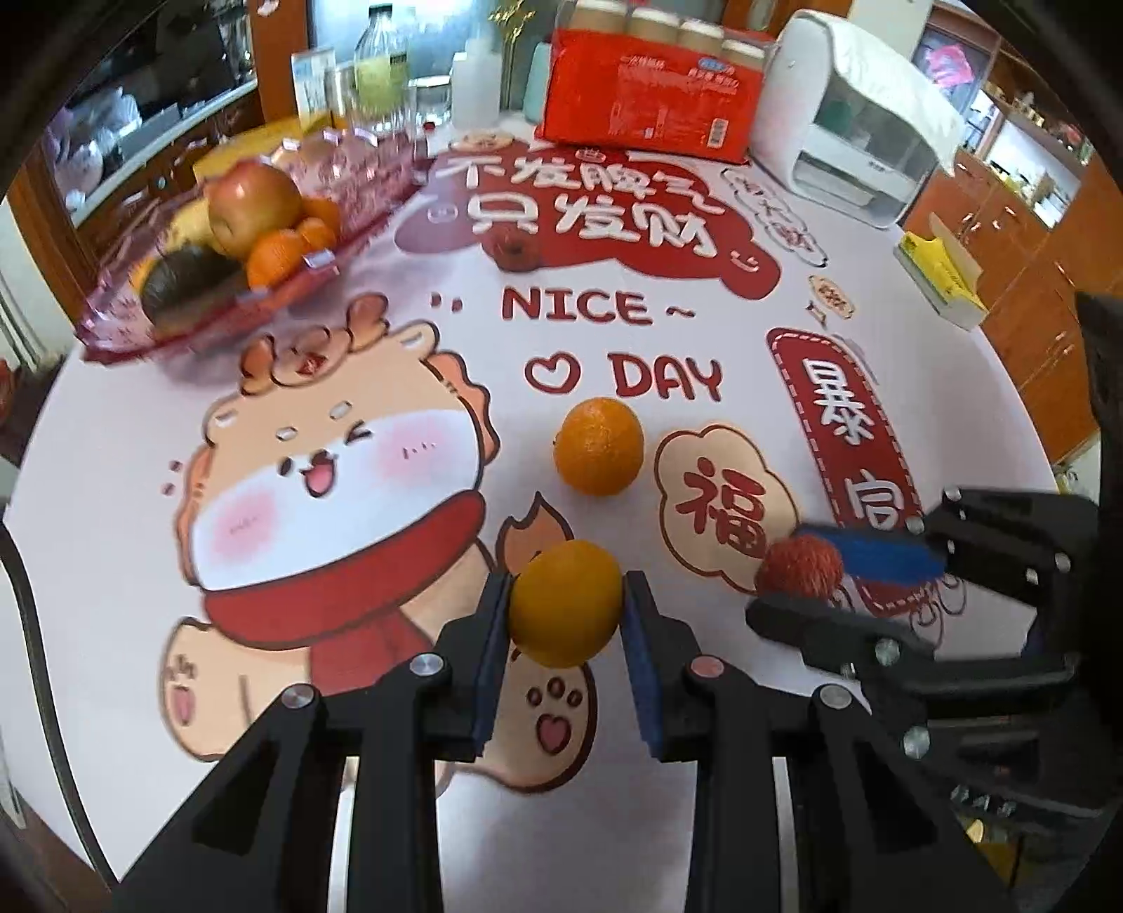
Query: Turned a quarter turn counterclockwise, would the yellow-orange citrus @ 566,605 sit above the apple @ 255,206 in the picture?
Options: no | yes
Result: yes
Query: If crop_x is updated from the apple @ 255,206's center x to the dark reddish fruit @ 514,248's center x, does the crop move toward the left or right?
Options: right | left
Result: right
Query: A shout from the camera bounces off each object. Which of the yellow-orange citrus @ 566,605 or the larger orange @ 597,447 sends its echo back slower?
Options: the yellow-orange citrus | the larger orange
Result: the larger orange
